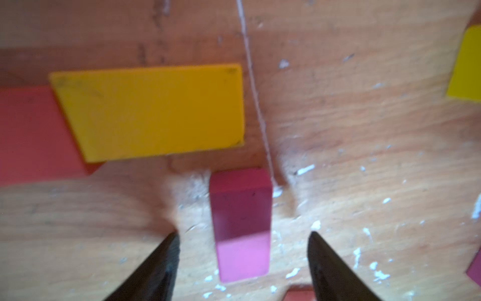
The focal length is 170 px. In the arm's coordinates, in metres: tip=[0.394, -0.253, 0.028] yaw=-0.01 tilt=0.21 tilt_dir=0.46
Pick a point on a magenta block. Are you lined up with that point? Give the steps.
Magenta block: at (240, 224)
Where the gripper would land: (243, 240)
Offset right in the picture ≈ -0.003 m
Offset up in the picture ≈ 0.022 m
Picture right, in the arm's axes = (cos(yaw), sin(yaw)) = (cos(-0.01), sin(-0.01)) = (1.000, -0.010)
Picture up, in the arm's axes = (-sin(yaw), cos(yaw)) = (0.010, 1.000)
Move = offset right × picture right + offset up × picture up = -0.003 × (1.000, -0.010) + 0.022 × (0.010, 1.000) = (-0.003, 0.022) m
Target = tip + move = (0.394, -0.253) + (-0.003, 0.022) = (0.391, -0.231) m
Distance to move = √((-0.003)² + 0.022²) = 0.022 m
Lined up (within 0.02 m)? 0.022 ≥ 0.02, so no
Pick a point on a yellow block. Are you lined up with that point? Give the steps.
Yellow block: at (156, 111)
Where the gripper would land: (243, 240)
Offset right in the picture ≈ -0.032 m
Offset up in the picture ≈ 0.072 m
Picture right, in the arm's axes = (cos(yaw), sin(yaw)) = (cos(-0.01), sin(-0.01)) = (1.000, -0.010)
Picture up, in the arm's axes = (-sin(yaw), cos(yaw)) = (0.010, 1.000)
Move = offset right × picture right + offset up × picture up = -0.032 × (1.000, -0.010) + 0.072 × (0.010, 1.000) = (-0.031, 0.072) m
Target = tip + move = (0.394, -0.253) + (-0.031, 0.072) = (0.363, -0.181) m
Distance to move = √((-0.031)² + 0.072²) = 0.078 m
Lined up (within 0.02 m)? 0.078 ≥ 0.02, so no
